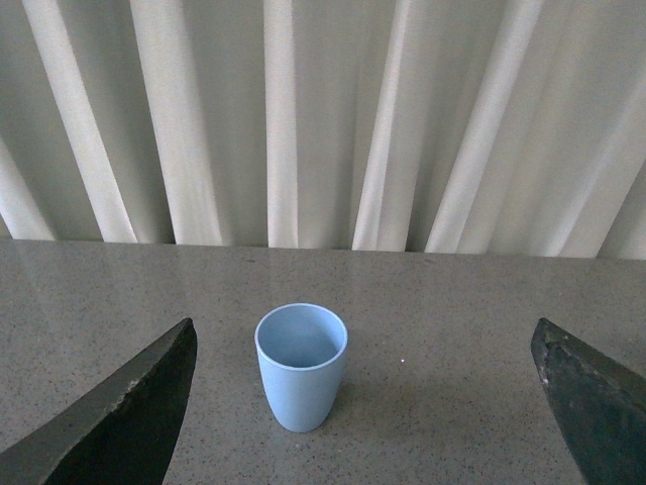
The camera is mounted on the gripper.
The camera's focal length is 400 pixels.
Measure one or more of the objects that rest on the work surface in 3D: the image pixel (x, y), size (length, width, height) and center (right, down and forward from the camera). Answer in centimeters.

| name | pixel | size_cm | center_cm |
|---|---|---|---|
| light blue cup | [302, 348] | [7.8, 7.8, 10.3] | [-1.8, 12.2, 37.0] |

